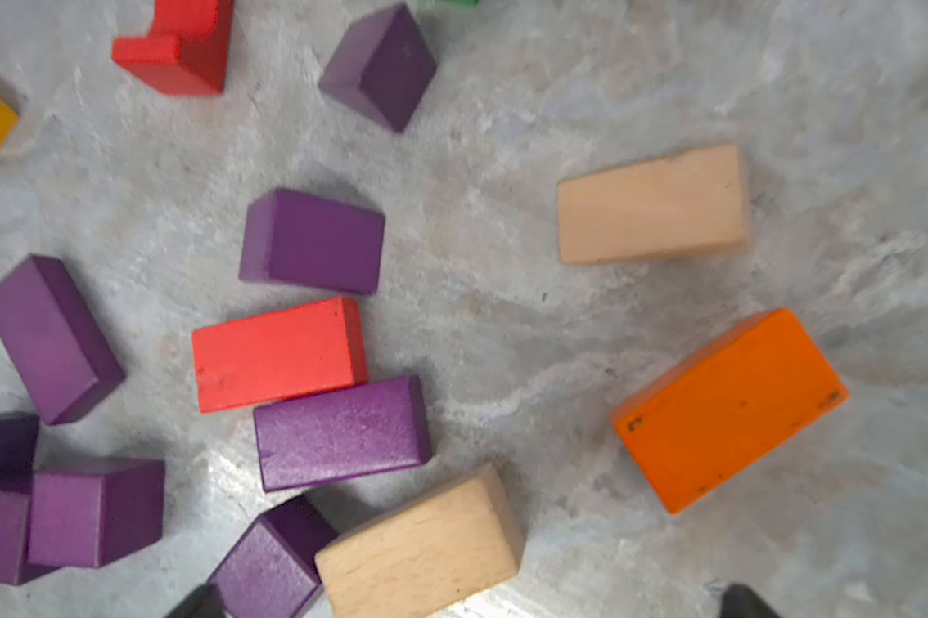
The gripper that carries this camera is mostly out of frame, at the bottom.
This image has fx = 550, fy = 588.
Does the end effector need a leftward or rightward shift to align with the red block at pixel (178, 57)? left
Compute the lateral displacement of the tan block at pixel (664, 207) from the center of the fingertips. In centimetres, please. right: 6.0
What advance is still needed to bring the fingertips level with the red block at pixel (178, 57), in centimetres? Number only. 16.8
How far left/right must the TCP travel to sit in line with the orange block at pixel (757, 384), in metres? right: 0.084
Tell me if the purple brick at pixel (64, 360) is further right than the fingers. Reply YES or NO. NO.
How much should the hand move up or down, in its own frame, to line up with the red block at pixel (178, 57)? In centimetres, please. up: 7.1
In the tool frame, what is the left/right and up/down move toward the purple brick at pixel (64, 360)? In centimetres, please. left: 17.2 / down: 3.3
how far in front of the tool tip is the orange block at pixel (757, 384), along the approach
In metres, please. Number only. 0.080
